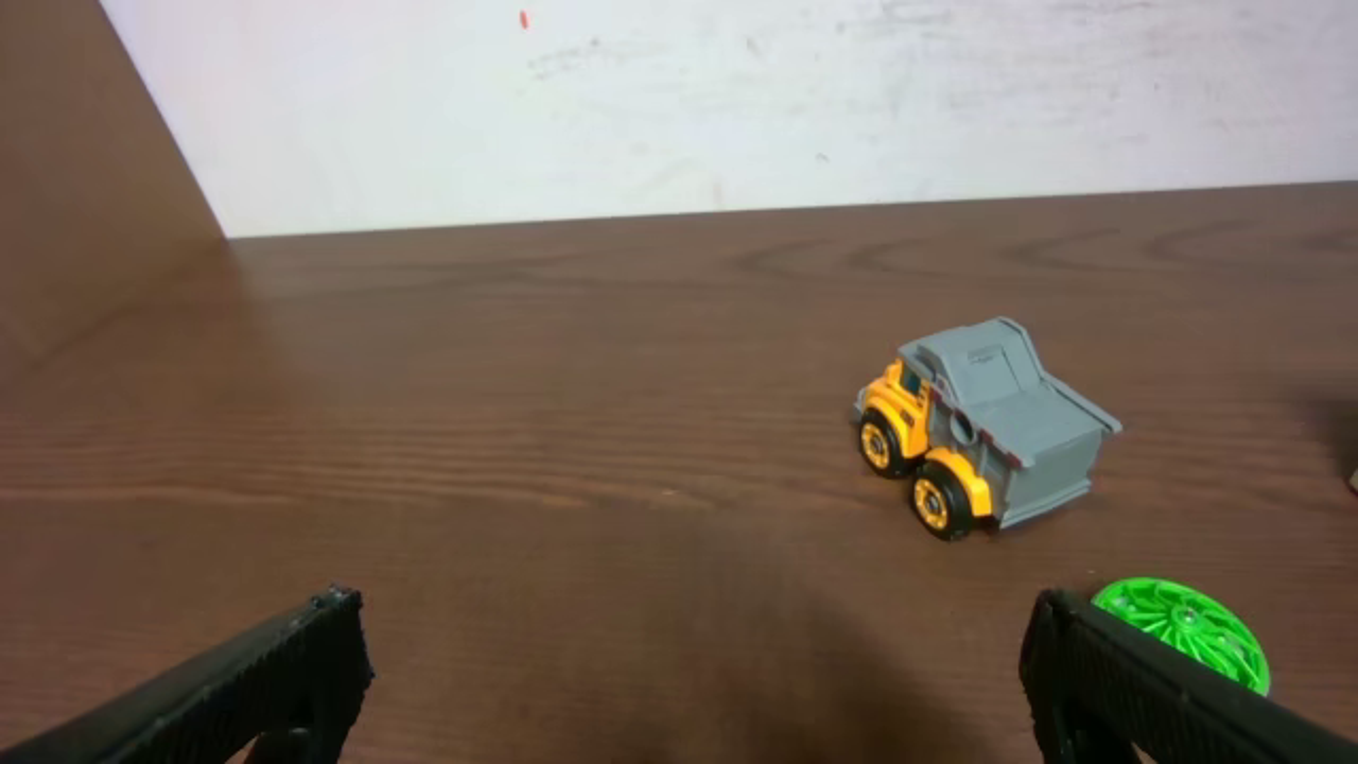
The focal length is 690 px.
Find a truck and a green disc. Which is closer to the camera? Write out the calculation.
Truck: pixel (979, 427), depth ≈ 26.6 cm
Green disc: pixel (1172, 612), depth ≈ 23.2 cm
Compare the depths: 23.2 < 26.6
Closer: green disc
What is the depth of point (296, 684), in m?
0.080
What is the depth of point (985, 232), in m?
0.527
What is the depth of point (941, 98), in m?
0.530
